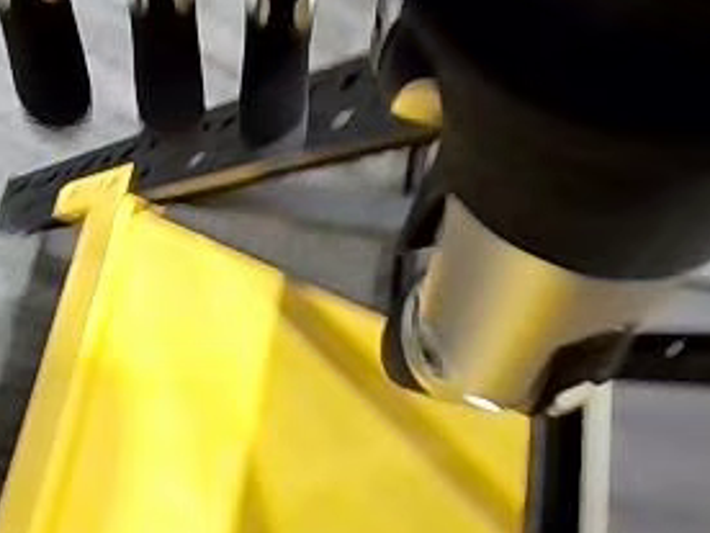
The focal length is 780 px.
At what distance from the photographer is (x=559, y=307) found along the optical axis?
0.167 metres

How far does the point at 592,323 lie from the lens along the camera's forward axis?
17.1 cm

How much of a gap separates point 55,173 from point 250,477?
28.3cm

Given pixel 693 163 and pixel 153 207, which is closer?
pixel 693 163

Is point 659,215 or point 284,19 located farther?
point 284,19

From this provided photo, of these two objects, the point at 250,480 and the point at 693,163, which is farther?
the point at 250,480

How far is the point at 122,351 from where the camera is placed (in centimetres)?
42.4

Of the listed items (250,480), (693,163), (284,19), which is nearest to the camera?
(693,163)

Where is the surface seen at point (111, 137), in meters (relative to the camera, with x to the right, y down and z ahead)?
(-0.217, -0.116, 0.660)

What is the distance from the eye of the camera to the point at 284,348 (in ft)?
1.646

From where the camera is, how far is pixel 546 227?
0.473 ft

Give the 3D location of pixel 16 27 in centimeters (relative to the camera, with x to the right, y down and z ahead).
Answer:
(-6.6, -4.7, 14.1)

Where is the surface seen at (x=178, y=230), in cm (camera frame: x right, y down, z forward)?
(-10.6, -2.2, 45.1)

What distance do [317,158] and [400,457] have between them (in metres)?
0.287

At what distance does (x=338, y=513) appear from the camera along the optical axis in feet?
1.718

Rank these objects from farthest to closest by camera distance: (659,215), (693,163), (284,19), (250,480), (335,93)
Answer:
(250,480) > (335,93) > (284,19) > (659,215) > (693,163)

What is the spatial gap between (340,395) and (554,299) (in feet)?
1.246

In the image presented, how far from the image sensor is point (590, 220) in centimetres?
13.8

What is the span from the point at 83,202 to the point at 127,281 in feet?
0.301

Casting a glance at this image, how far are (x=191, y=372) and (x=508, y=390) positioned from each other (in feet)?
0.947

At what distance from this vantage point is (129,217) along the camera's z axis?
436mm

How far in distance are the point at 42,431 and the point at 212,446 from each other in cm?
10.0

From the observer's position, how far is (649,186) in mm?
105
